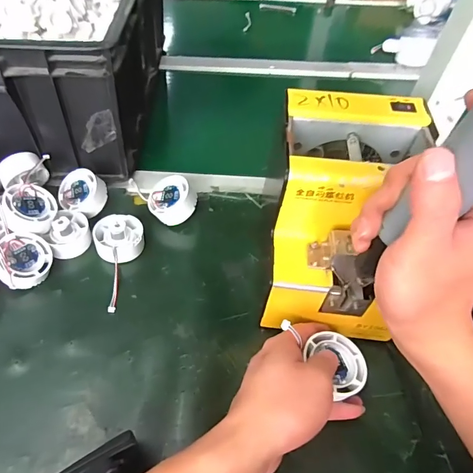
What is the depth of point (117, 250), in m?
0.392
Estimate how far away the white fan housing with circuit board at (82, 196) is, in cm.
45.5
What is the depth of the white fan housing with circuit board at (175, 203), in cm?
44.6
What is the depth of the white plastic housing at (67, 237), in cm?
42.2
